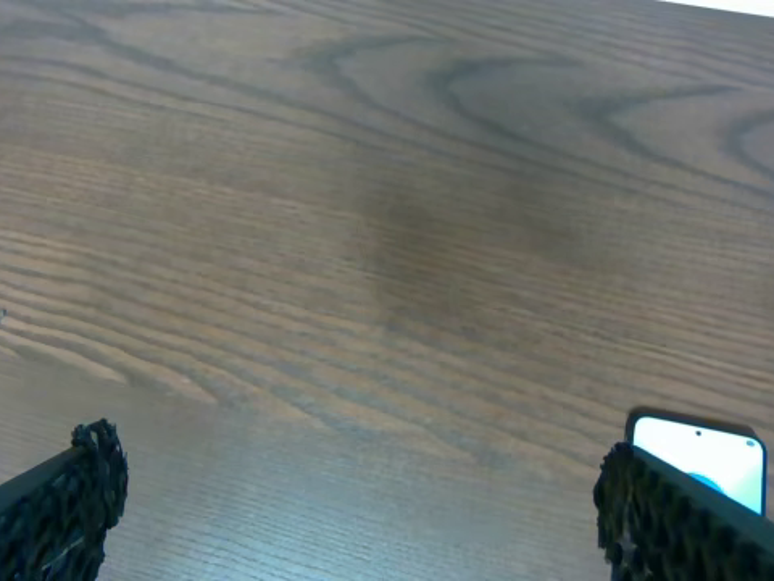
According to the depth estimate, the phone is 30 cm from the camera.
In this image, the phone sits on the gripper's right.
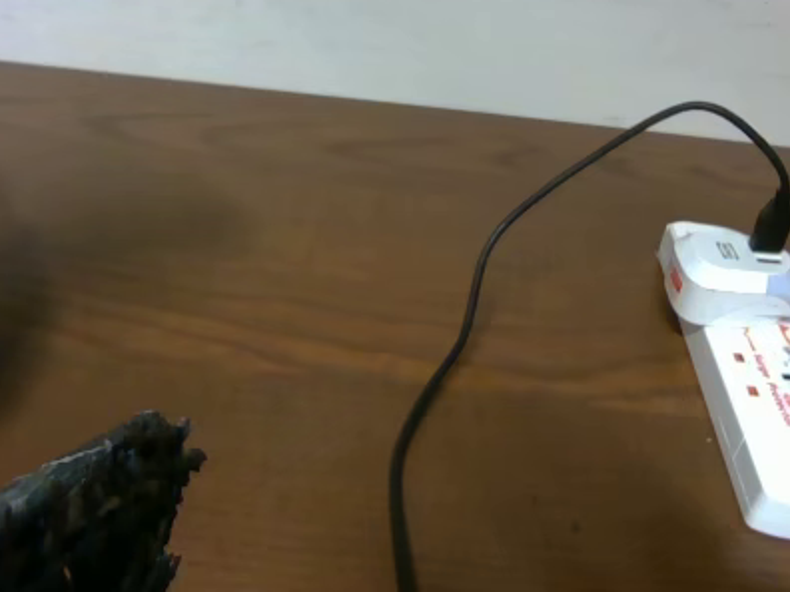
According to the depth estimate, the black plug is 37 cm from the camera.
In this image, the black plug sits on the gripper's right.
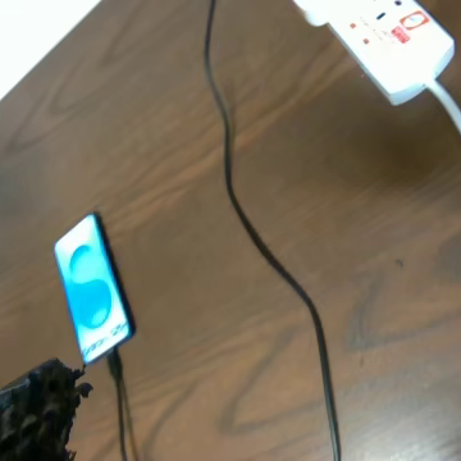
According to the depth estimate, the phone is 45 cm from the camera.
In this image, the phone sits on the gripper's left.
